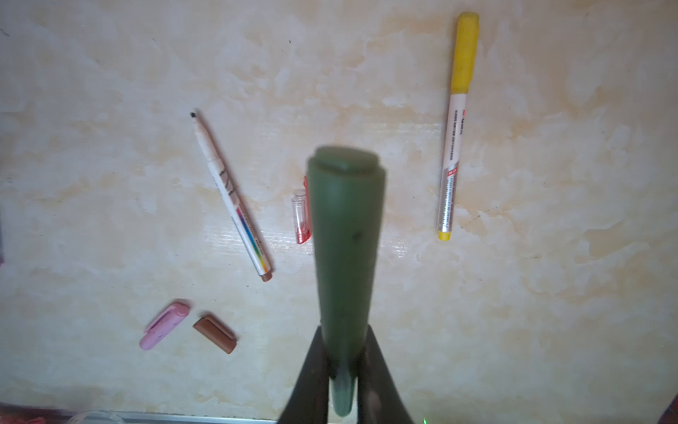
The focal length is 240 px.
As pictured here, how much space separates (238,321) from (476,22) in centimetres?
28.7

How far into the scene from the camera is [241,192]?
18.7 centimetres

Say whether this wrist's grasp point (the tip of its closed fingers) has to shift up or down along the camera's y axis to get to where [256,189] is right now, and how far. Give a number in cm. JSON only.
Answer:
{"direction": "up", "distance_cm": 5.9}

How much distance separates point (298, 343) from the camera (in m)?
0.233

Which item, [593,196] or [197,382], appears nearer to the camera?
[593,196]

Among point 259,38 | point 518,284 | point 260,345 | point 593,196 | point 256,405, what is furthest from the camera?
point 256,405

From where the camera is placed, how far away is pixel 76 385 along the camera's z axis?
0.832 ft

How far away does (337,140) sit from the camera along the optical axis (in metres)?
0.174

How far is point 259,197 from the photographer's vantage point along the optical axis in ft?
0.616

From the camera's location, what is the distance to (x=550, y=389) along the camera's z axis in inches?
9.69

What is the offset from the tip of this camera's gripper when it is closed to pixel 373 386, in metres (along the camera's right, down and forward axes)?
(0.009, -0.004, -0.031)

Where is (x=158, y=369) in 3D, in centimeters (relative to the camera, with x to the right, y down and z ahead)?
(-19.1, 16.3, 24.5)

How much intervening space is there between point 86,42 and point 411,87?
22.0cm

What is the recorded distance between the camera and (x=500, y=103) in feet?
0.540

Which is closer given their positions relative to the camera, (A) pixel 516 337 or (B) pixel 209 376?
(A) pixel 516 337

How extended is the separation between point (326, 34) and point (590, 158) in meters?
0.208

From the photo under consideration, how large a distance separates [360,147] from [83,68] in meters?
0.198

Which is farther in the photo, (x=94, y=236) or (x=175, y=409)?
(x=175, y=409)

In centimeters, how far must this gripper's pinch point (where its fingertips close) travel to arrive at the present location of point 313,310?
13.6

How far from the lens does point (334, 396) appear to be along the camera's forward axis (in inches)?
3.18

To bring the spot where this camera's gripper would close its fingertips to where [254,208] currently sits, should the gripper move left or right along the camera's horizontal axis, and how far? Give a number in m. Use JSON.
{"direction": "left", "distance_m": 0.070}

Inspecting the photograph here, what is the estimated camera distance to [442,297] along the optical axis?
214 mm

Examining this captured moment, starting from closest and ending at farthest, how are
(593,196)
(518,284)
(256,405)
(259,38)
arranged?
(259,38) → (593,196) → (518,284) → (256,405)

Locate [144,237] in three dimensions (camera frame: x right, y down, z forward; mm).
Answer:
(-168, 29, 200)

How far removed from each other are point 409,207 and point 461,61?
0.321 feet

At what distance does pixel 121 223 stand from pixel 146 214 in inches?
0.95

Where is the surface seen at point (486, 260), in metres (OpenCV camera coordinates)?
(0.122, 0.047, 0.202)
